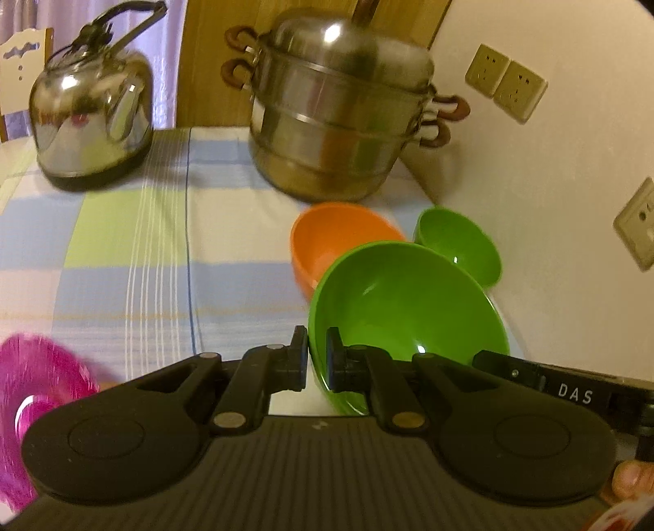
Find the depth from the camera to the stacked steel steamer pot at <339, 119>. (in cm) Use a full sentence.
Along the camera's viewing axis, the stacked steel steamer pot at <339, 119> is 36.5 cm out.
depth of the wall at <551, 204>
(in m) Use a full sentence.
The wall at <551, 204> sits 0.351 m from the camera.
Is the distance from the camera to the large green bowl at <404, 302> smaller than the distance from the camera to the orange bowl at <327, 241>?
Yes.
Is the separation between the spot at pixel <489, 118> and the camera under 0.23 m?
No.
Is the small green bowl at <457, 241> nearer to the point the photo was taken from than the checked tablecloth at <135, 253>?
No.
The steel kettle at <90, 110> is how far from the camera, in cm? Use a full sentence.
The steel kettle at <90, 110> has a depth from the camera of 28.8 cm.
